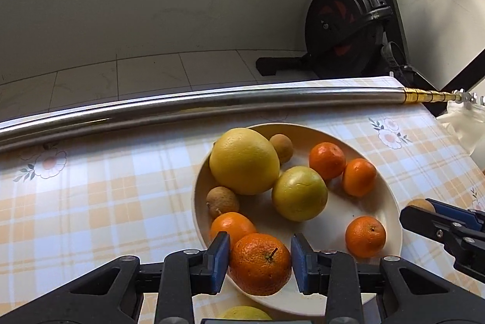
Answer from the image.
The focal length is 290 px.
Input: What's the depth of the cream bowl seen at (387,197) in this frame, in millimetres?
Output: 275 mm
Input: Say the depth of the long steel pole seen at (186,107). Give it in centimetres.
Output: 30.3 cm
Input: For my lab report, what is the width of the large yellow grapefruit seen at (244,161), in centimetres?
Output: 6.0 cm
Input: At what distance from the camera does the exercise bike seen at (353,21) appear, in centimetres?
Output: 100.6 cm
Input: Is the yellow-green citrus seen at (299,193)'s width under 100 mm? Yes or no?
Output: yes
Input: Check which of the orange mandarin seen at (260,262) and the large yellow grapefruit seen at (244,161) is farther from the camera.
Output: the large yellow grapefruit
